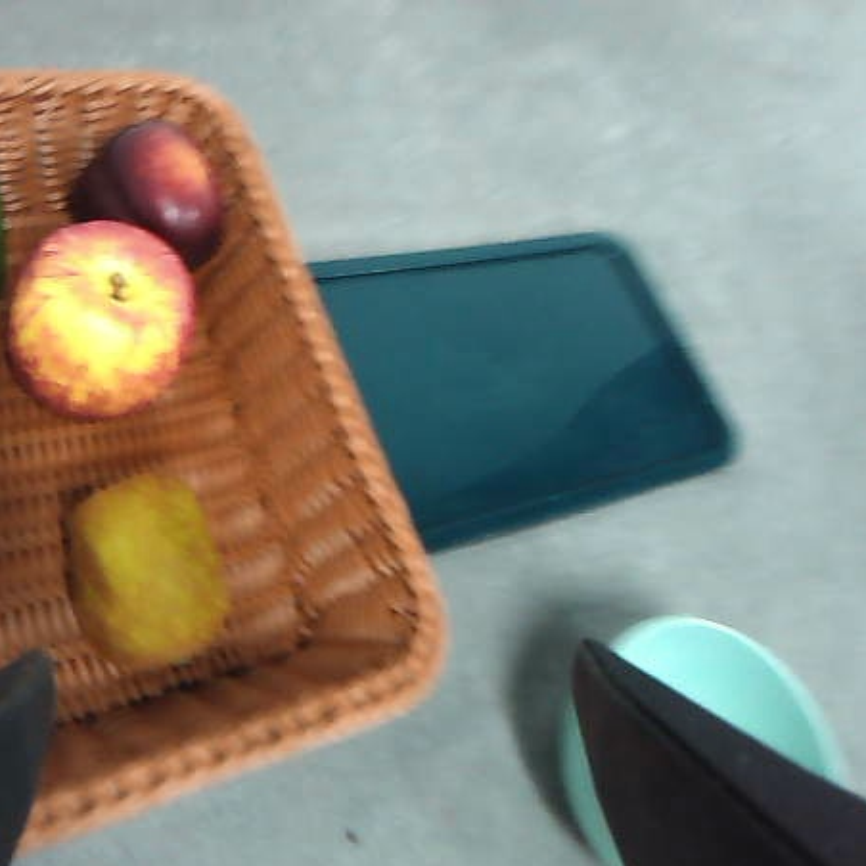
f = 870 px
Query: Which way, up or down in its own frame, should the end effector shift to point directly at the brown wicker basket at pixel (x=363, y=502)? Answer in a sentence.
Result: To aim directly at the brown wicker basket at pixel (x=363, y=502), the end effector must shift, in its own frame, down.
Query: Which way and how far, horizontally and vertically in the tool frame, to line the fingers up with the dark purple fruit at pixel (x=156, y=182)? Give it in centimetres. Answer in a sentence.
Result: To center the dark purple fruit at pixel (x=156, y=182) on the tool axis, the gripper moves 6.6cm to the left and 5.3cm up.
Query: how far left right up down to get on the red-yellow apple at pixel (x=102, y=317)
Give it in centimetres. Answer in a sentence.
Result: Relative to where the gripper currently aims, the red-yellow apple at pixel (x=102, y=317) lies 7.8cm to the left and 1.0cm up.
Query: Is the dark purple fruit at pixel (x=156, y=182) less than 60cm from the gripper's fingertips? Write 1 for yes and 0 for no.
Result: 1
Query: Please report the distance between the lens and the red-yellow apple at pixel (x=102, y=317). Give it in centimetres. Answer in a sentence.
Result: In this image, the depth of the red-yellow apple at pixel (x=102, y=317) is roughly 31.4cm.
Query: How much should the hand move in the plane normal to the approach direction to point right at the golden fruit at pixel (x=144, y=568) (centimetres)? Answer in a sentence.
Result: To line the gripper up with the golden fruit at pixel (x=144, y=568) in its own frame, it should move 6.1cm to the left and 6.9cm down.
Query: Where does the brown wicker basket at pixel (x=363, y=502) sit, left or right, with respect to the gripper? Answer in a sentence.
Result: Aligning the TCP with the brown wicker basket at pixel (x=363, y=502) requires a shift to the right.
